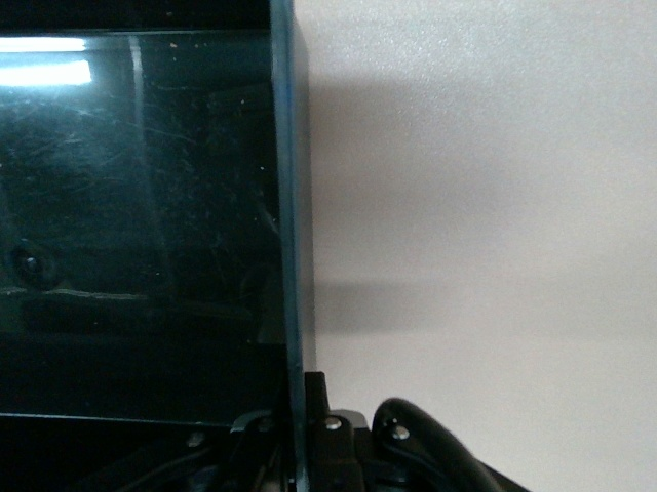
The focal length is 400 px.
Of pixel column 341, row 465 and pixel column 152, row 310, which one is farther from the camera? Answer: Pixel column 152, row 310 is further.
Which of the two, pixel column 610, row 40 or pixel column 554, row 339, is further from the camera? Answer: Farther: pixel column 554, row 339
Estimate the distance from the camera to pixel column 464, row 449. Answer: The depth is 10.5 cm.
Camera distance of pixel column 596, row 335? Answer: Pixel column 596, row 335 sits about 21.4 cm away.
10 cm — is pixel column 587, row 359 closer than that to the camera? Answer: no
